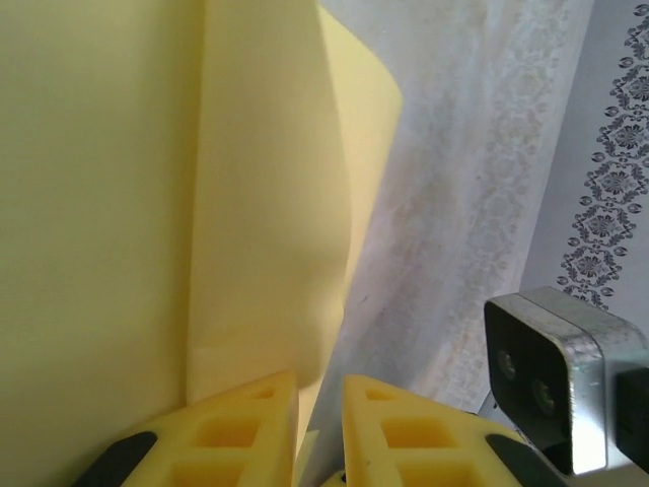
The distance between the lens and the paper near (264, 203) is 86 millimetres.
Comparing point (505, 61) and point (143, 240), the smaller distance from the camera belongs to point (143, 240).
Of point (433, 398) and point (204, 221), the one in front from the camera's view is point (204, 221).
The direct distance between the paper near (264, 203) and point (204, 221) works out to 15 millimetres.
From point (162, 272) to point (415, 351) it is 159 millimetres.
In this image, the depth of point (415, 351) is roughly 198 millimetres.
